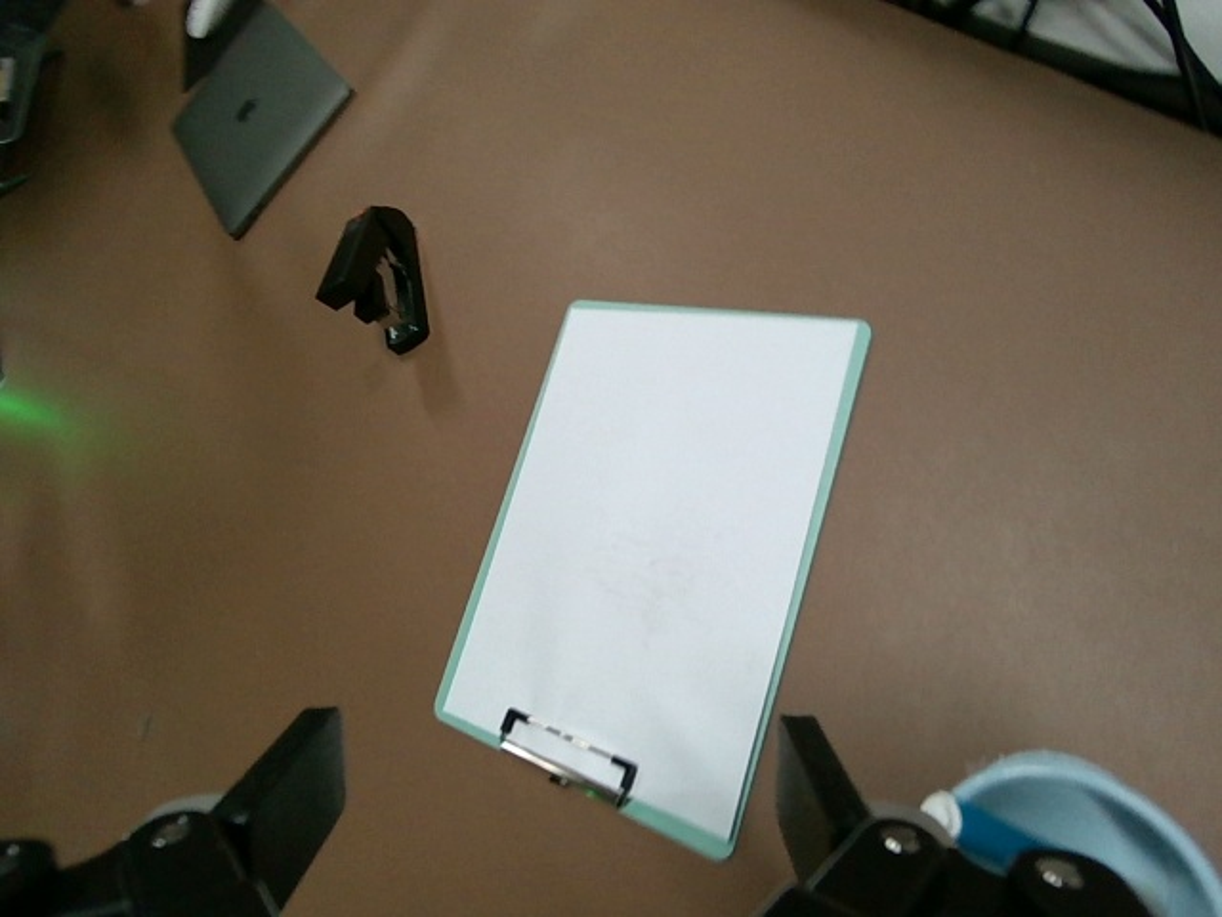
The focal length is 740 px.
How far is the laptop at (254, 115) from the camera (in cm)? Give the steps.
Actual span ≈ 21.3 cm
Opposite edges: (200, 185), (310, 45)
Span in pixels = √((310 − 200)² + (185 − 45)²) = 178 px
Distance = focal length × actual span / span in pixels = 740 × 21.3 / 178 = 88.6 cm
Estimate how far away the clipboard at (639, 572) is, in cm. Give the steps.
Actual span ≈ 30.4 cm
Opposite edges: (581, 788), (711, 311)
Span in pixels = √((711 − 581)² + (788 − 311)²) = 494 px
Distance = focal length × actual span / span in pixels = 740 × 30.4 / 494 = 45.5 cm
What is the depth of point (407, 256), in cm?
64.0
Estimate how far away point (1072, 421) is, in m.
0.36
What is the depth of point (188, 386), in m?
0.78
